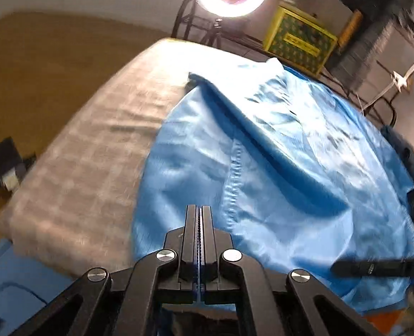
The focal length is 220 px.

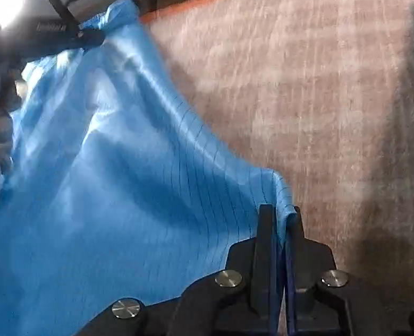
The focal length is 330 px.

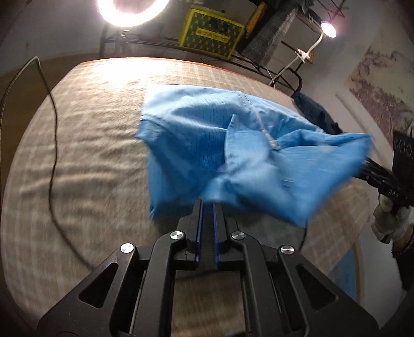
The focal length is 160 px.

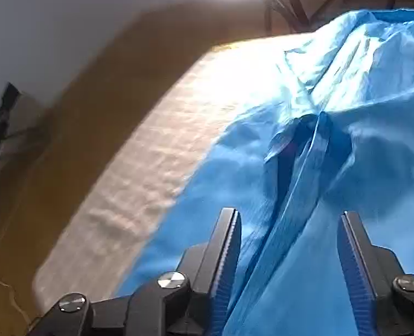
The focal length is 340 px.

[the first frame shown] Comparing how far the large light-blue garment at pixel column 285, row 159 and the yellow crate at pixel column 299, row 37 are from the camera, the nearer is the large light-blue garment.
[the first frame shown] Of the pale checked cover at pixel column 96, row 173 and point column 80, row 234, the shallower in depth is point column 80, row 234.
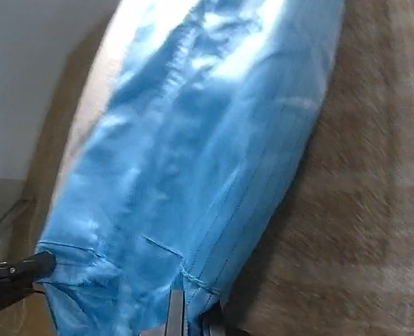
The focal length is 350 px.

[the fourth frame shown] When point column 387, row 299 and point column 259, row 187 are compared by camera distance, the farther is point column 259, row 187.
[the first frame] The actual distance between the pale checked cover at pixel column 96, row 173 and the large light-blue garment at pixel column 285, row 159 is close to 262 mm.
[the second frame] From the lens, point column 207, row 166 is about 162 mm away.
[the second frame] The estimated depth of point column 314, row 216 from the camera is 142 mm.
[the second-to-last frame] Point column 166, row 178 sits 459 mm from the camera.
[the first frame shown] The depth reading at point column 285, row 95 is 511 mm.
